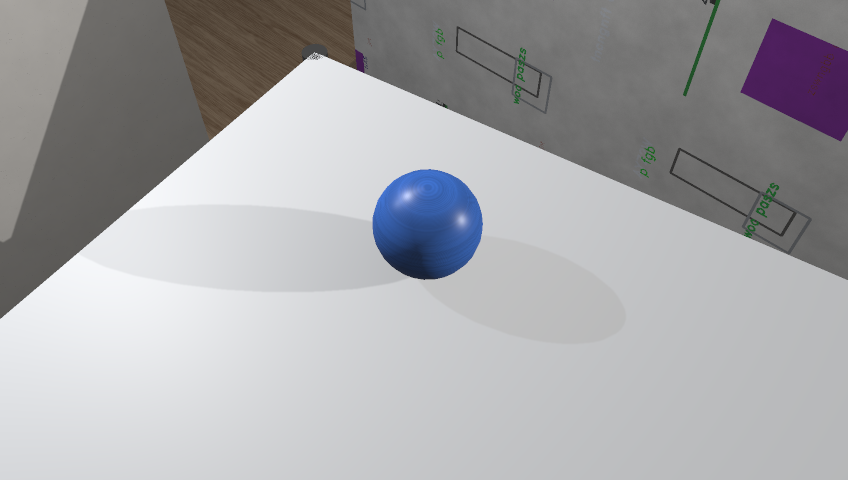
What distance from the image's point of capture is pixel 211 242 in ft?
0.937

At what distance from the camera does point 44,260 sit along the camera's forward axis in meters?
1.220

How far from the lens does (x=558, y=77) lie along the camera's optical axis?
865 millimetres

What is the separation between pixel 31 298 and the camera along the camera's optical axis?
27.0cm

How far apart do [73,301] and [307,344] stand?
9.0 cm

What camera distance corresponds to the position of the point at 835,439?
235 mm

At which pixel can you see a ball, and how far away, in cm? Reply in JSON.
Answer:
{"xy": [427, 224], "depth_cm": 24.5}

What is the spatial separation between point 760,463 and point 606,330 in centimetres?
6.3

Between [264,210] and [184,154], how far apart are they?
1102 mm

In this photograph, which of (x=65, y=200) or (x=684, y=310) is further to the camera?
(x=65, y=200)

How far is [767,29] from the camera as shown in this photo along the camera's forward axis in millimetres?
650

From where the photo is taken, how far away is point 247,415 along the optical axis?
24.1 cm

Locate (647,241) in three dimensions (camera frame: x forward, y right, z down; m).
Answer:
(0.285, 0.087, 0.001)

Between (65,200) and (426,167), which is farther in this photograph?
(65,200)

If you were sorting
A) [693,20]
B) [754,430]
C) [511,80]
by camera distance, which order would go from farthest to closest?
1. [511,80]
2. [693,20]
3. [754,430]

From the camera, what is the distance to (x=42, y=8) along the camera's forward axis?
98.7 cm

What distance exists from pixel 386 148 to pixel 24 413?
0.169 metres

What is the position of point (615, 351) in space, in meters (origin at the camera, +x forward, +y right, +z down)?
(0.255, 0.067, 0.039)
